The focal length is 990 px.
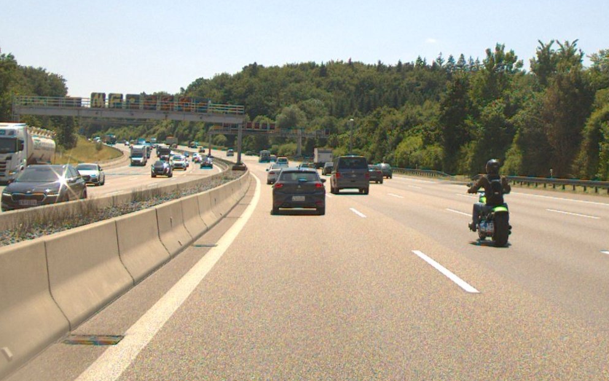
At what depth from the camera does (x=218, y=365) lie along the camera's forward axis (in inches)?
298

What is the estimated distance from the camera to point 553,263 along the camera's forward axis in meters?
15.4

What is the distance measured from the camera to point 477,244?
19131 millimetres

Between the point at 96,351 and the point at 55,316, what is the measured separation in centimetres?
76

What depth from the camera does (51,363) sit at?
764cm

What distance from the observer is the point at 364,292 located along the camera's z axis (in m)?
12.0

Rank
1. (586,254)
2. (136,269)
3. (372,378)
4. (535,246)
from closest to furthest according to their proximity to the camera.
(372,378), (136,269), (586,254), (535,246)

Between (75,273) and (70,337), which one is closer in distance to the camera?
(70,337)

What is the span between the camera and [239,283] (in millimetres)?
12838

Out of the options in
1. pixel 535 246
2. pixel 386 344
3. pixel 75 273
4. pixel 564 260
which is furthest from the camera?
pixel 535 246

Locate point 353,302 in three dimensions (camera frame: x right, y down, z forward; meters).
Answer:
(0.54, 1.19, 11.07)

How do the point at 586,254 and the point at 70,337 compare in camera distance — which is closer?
the point at 70,337

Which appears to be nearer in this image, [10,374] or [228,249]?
[10,374]

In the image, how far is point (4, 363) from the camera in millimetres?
7119

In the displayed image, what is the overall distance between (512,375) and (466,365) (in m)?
0.48

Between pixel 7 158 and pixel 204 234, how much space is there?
47.8 metres

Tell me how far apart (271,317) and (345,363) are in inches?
89.5

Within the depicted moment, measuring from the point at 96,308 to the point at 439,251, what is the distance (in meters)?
8.68

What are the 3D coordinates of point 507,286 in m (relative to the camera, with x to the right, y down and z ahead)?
(2.61, 1.17, 12.70)

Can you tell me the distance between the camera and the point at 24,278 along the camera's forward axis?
27.4 feet

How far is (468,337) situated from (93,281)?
411 centimetres

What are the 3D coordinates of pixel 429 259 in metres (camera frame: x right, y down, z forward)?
(2.03, 1.07, 16.20)

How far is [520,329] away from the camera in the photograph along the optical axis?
9.33 m
